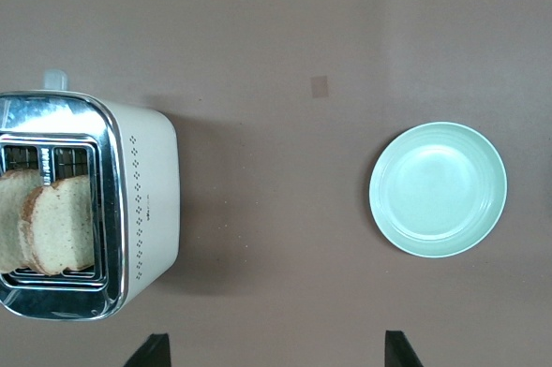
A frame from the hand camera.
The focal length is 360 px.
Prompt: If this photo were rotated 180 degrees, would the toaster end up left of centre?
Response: No.

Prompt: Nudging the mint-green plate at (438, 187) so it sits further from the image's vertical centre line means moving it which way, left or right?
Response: Right.

